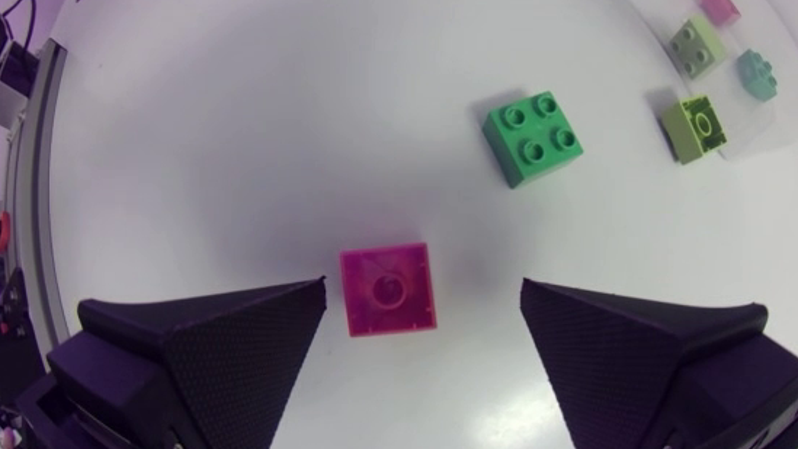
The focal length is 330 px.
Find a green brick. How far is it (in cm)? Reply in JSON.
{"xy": [529, 132], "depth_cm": 12.9}
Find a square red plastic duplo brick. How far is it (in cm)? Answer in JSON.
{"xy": [387, 272], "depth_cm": 11.7}
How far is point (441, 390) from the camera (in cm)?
12.7
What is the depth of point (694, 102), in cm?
13.4
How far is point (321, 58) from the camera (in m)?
0.156
